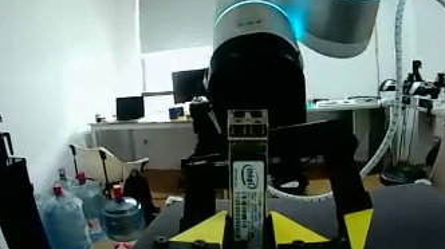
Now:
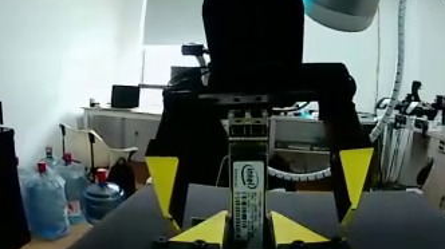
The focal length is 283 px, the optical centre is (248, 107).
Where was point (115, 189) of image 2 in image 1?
[133, 203]
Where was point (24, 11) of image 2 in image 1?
[19, 38]
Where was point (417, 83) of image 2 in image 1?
[417, 62]
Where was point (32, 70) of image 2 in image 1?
[35, 95]
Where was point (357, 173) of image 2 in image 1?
[359, 231]
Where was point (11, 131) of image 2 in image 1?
[23, 161]
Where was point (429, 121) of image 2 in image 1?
[433, 99]
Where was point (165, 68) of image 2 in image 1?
[166, 75]
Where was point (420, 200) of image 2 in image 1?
[427, 190]
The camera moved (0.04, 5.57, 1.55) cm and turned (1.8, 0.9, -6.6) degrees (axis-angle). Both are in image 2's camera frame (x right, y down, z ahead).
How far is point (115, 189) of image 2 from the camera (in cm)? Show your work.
In image 1: (133, 203)
Lens distortion: too large to triangulate
Depth by eye ≈ 144.5 cm
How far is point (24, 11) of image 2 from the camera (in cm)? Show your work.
In image 1: (19, 38)
Lens distortion: too large to triangulate
Depth by eye ≈ 156.0 cm
